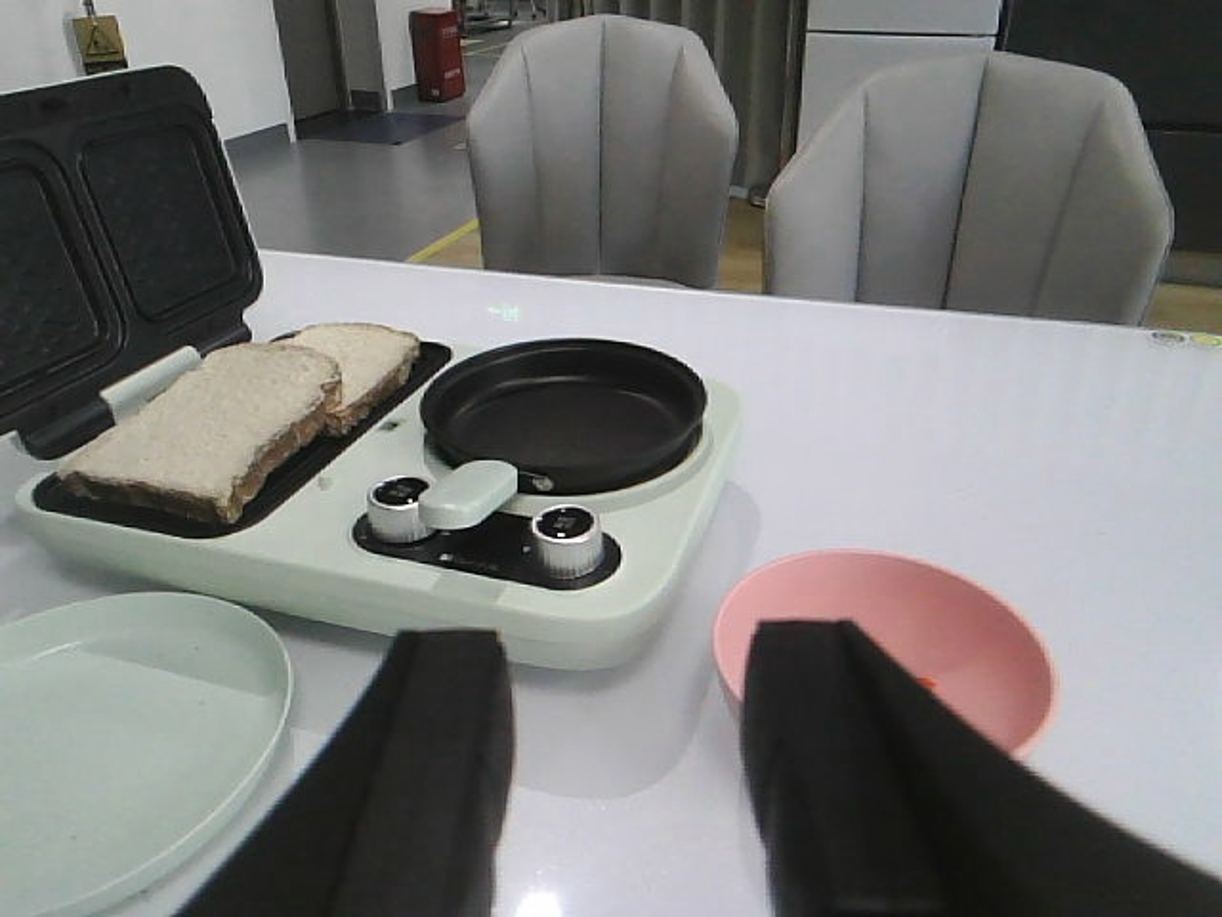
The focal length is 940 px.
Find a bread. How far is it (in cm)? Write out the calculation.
Pixel: (201, 447)
Edge pixels: (132, 504), (330, 358)
Span in pixels = √((330 - 132)² + (504 - 358)²) = 246 px
Real span ≈ 13.2 cm
Distance from the camera = focal length · real span / span in pixels = 940 · 13.2 / 246 = 50.4 cm
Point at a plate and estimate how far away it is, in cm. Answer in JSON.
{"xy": [142, 698], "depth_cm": 43.7}
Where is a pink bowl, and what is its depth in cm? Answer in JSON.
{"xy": [940, 625], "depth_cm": 42.3}
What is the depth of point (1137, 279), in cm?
108.7
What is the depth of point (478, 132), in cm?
167.1
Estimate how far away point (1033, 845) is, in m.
0.071
